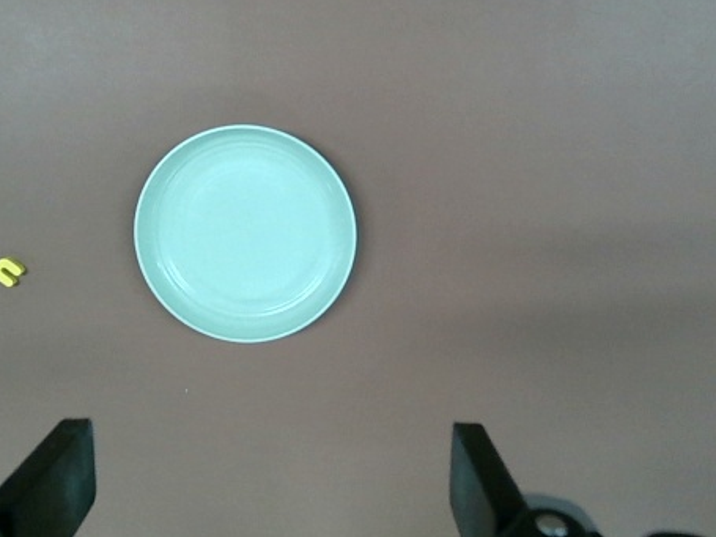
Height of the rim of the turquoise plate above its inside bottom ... 20mm
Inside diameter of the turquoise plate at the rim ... 188mm
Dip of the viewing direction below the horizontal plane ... 75°
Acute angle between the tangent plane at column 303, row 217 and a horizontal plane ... 2°
